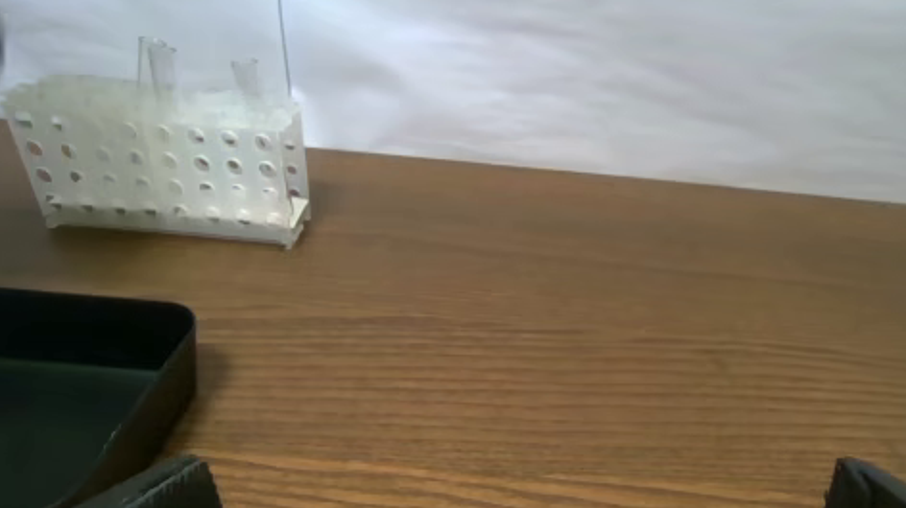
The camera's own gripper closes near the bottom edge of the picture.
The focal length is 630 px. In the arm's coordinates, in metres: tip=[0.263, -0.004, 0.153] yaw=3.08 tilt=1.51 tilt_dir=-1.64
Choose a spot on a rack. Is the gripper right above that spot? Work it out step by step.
Rack: pixel (160, 181)
Where the gripper would land: below the image
Offset right in the image ≈ -0.247 m
Offset up in the image ≈ 0.340 m
Image right, in the arm's axes = (cos(yaw), sin(yaw)) = (cos(3.08), sin(3.08)) = (-0.998, 0.062)
Image up, in the arm's axes = (-sin(yaw), cos(yaw)) = (-0.062, -0.998)
Move = offset right × image right + offset up × image up = -0.247 × (-0.998, 0.062) + 0.340 × (-0.062, -0.998) = (0.225, -0.355) m
New position = tip + move = (0.263, -0.004) + (0.225, -0.355) = (0.488, -0.359) m
Length of the move = √(0.225² + (-0.355)²) = 0.420 m
Lined up (within 0.02 m)? 0.420 ≥ 0.02, so no
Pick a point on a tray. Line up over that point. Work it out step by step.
Tray: pixel (173, 363)
Where the gripper would land: below the image
Offset right in the image ≈ -0.155 m
Offset up in the image ≈ 0.163 m
Image right, in the arm's axes = (cos(yaw), sin(yaw)) = (cos(3.08), sin(3.08)) = (-0.998, 0.062)
Image up, in the arm's axes = (-sin(yaw), cos(yaw)) = (-0.062, -0.998)
Move = offset right × image right + offset up × image up = -0.155 × (-0.998, 0.062) + 0.163 × (-0.062, -0.998) = (0.145, -0.172) m
New position = tip + move = (0.263, -0.004) + (0.145, -0.172) = (0.408, -0.176) m
Length of the move = √(0.145² + (-0.172)²) = 0.225 m
Lined up before moving (within 0.02 m)? 0.225 ≥ 0.02, so no
